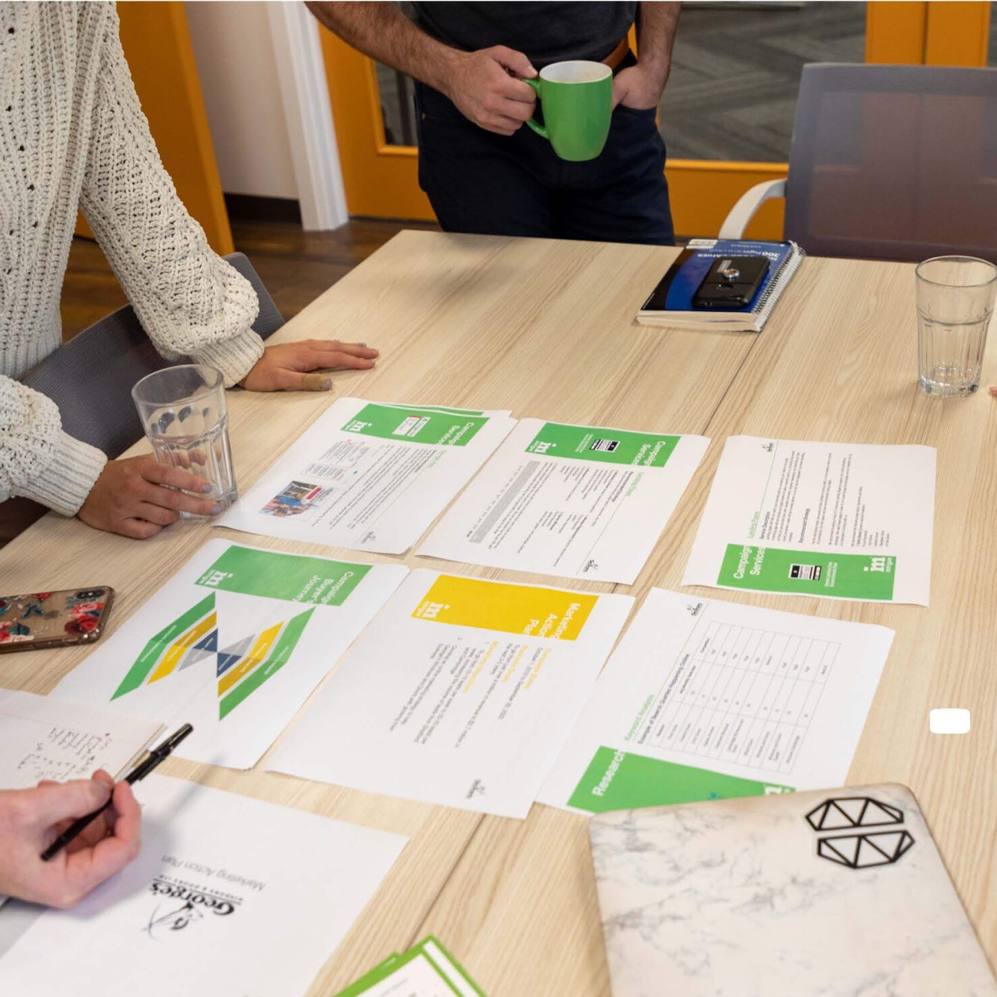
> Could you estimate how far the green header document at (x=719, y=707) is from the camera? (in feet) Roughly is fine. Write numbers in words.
Five feet.
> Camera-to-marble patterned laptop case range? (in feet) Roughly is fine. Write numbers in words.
Four feet.
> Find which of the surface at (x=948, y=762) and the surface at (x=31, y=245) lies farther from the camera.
The surface at (x=31, y=245).
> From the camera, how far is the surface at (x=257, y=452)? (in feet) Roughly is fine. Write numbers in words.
Six feet.
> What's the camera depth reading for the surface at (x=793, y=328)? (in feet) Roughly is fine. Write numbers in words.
Seven feet.
